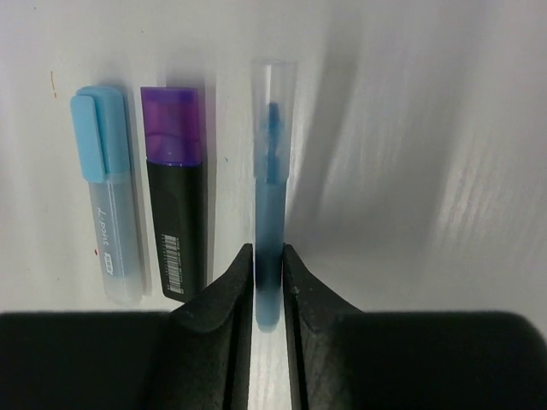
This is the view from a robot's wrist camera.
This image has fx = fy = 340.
Question: Depth check: which is nearer the camera, the point at [497, 218] or the point at [73, 40]?
Answer: point at [497, 218]

Question: Depth-wise, which is further back, the point at [544, 165] or the point at [244, 176]?
Answer: point at [244, 176]

Question: Please report the distance between the lens and the point at [138, 95]. Measure in inches. Number only.
Answer: 6.3

Question: Report the depth value at the point at [259, 348]. Measure in inches. Number only.
Answer: 7.0

Question: Give the 3D distance separating the point at [244, 176] and the point at [73, 40]. Measure in inches. Number only.
Answer: 4.4

Question: What distance separates the point at [356, 92] from the camera? Measure in inches. Number only.
Answer: 4.9

Question: What is the distance between the point at [259, 348] and the point at [138, 95], measured point to point? Measure in inches. Number only.
Answer: 5.6

Question: Let me check the distance from the point at [497, 218] to the point at [544, 165]. Measure in inches. Number only.
Answer: 0.9

